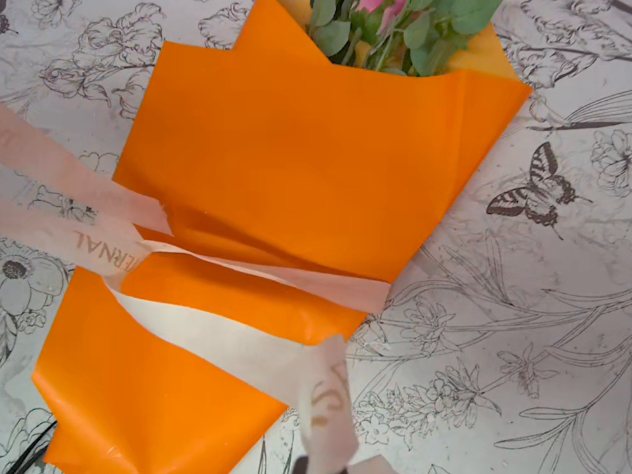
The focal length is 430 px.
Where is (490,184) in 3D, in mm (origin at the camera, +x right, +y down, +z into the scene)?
(158, -44, 391)

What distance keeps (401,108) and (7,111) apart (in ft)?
0.922

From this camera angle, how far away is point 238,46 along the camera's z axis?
1.315 feet

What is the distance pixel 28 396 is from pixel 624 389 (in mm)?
473

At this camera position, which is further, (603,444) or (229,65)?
(229,65)

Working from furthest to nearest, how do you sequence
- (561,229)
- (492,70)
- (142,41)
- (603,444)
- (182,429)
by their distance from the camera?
1. (142,41)
2. (492,70)
3. (561,229)
4. (603,444)
5. (182,429)

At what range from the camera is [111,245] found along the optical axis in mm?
282

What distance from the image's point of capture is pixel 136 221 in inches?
12.02

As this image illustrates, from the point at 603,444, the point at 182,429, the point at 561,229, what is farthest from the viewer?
the point at 561,229

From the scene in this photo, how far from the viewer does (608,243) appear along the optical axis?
0.368 meters

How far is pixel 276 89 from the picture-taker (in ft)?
1.262

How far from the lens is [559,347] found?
0.343m

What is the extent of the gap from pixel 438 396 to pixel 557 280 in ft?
0.450

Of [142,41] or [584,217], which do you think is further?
[142,41]

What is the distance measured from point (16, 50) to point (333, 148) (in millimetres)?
370

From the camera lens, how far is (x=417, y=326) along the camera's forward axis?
0.353m

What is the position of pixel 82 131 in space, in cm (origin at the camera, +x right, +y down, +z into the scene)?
(-23.3, -9.8, 42.8)

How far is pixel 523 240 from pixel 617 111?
0.162 metres

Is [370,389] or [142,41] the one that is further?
[142,41]

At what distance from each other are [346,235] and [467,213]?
114 mm

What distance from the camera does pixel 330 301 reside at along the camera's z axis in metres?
0.331

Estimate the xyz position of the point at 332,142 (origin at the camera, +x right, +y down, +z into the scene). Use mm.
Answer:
(14, -77, 372)

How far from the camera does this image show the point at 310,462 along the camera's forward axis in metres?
0.088
